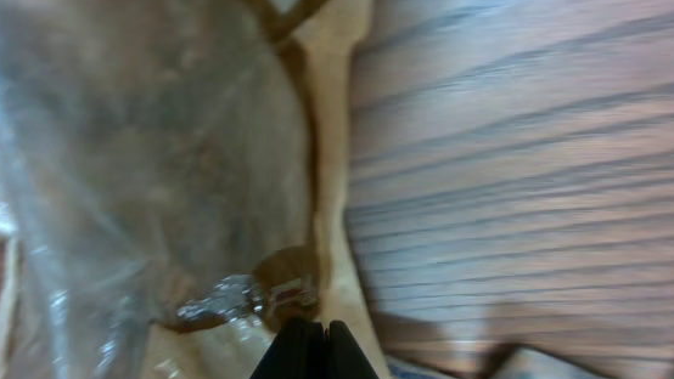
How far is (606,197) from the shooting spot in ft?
0.346

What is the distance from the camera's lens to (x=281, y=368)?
67 millimetres

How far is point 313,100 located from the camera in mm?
100

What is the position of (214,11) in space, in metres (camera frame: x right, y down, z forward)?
(-0.029, -0.043, 0.094)

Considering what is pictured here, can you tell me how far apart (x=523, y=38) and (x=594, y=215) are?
5.2 centimetres

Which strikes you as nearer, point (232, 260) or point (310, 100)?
point (310, 100)

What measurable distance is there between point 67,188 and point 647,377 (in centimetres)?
19.4

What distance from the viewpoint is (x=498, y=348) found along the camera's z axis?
0.130m

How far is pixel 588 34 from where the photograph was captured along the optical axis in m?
0.089

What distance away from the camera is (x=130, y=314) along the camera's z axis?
0.133 meters

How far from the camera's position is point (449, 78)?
95 mm

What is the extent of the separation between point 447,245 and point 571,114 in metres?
0.046

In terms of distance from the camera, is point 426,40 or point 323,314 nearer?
point 426,40

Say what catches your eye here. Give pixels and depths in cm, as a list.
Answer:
- snack packet [174,160]: 11.2 cm

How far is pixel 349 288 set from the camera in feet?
0.403

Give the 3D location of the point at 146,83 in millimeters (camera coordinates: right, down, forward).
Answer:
(-51, -28, 103)

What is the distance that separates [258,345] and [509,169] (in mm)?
96

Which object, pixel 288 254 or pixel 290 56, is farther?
pixel 288 254
